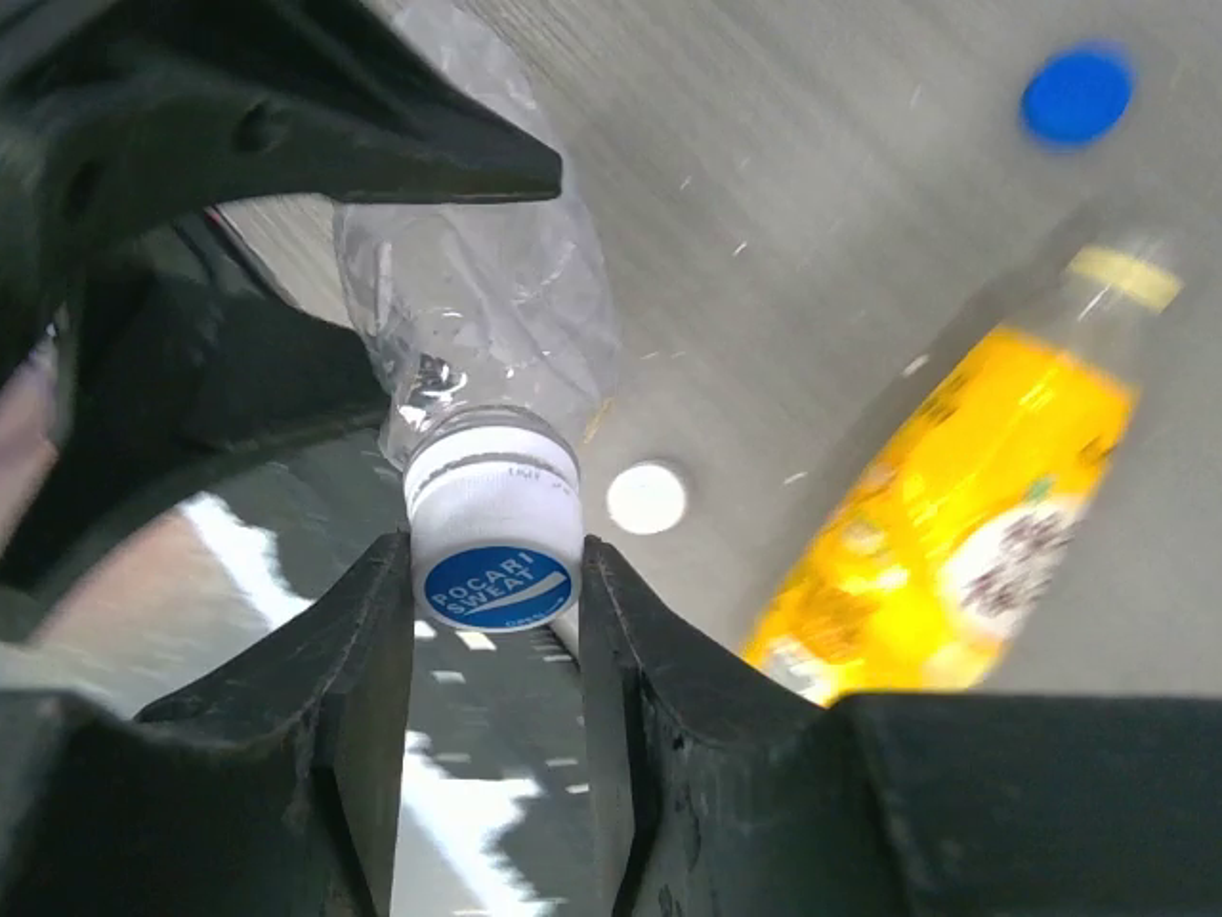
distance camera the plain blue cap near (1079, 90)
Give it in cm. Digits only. 26.7
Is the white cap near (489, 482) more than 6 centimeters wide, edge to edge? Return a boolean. False
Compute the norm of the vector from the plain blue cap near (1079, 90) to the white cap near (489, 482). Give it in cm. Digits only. 26.2
